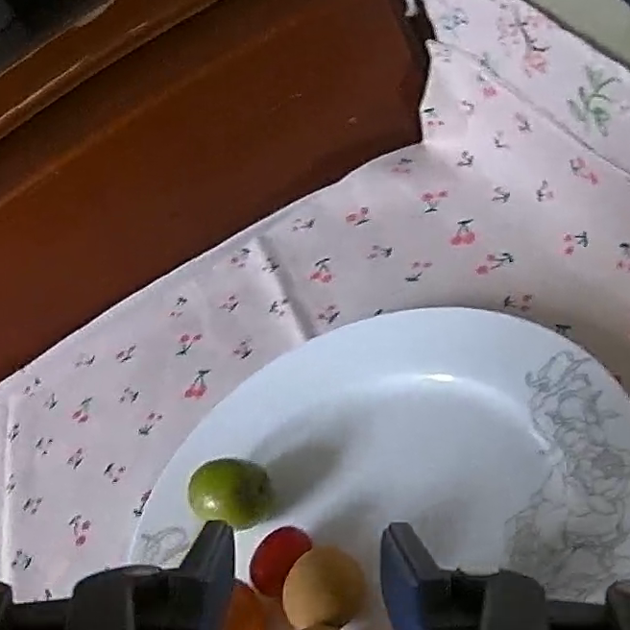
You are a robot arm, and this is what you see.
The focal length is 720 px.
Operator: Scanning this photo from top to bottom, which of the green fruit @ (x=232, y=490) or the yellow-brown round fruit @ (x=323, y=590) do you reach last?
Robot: The yellow-brown round fruit
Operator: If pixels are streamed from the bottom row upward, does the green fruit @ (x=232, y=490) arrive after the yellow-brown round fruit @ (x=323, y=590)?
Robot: Yes
